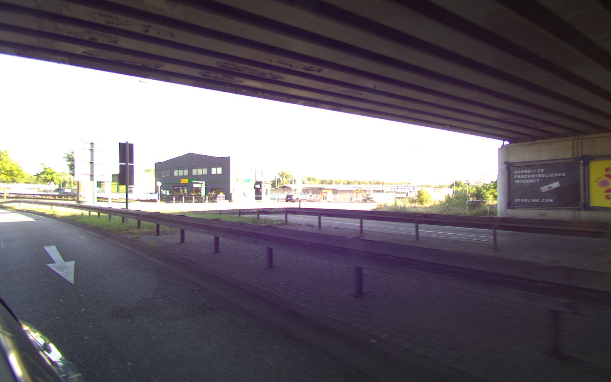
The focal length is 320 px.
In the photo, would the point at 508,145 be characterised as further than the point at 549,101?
Yes

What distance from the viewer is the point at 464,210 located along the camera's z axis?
22882 millimetres

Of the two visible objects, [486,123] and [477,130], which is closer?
[486,123]

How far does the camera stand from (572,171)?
59.0ft

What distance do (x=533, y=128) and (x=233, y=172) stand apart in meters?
42.3

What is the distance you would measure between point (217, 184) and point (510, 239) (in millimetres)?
47220

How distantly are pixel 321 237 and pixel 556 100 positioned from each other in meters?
11.0

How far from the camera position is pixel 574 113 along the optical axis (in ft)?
47.3

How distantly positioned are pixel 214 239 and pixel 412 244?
5407 mm

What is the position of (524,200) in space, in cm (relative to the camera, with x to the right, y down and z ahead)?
(1391, 66, 1970)

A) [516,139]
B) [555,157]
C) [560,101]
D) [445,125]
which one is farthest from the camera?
[516,139]

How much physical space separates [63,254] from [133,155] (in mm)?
7137

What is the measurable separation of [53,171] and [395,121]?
63395 millimetres

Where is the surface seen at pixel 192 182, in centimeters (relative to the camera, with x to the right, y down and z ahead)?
(-1869, -123, 5497)

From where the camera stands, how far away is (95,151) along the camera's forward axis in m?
25.3

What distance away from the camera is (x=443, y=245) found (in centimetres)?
806

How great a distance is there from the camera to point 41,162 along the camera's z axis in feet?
186

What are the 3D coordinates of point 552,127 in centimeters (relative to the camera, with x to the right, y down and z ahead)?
(1352, -324, 1704)

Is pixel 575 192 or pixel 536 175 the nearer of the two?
pixel 575 192

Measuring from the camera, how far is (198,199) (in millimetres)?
50553

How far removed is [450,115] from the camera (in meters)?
14.5

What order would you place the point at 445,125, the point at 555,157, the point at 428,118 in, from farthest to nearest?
the point at 555,157, the point at 445,125, the point at 428,118

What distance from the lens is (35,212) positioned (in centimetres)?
2456
